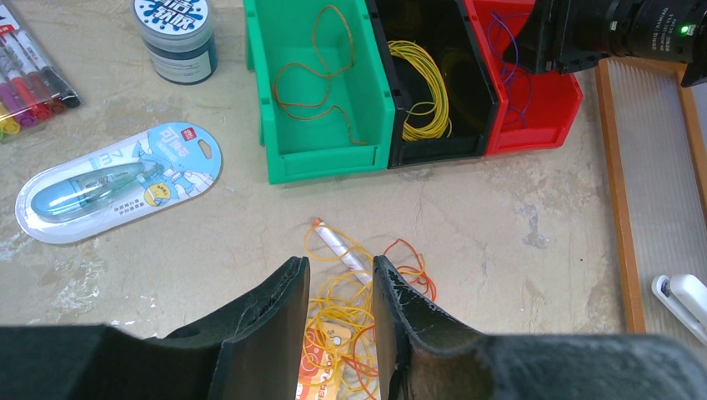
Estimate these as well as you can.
Prompt: Would the round jar sit on the right once the photo is rotated through 180 degrees?
Response: Yes

Prompt: If the image were cropped to keep only x < width / 2, would the round jar be cut out?
Response: No

Prompt: With the least rotation, the arm should get the blister pack off the edge of the image. Should the camera yaw right or left?
Response: Right

Prompt: Turning the image 90 degrees clockwise, in which half would the blister pack land, top or bottom?
Response: Top

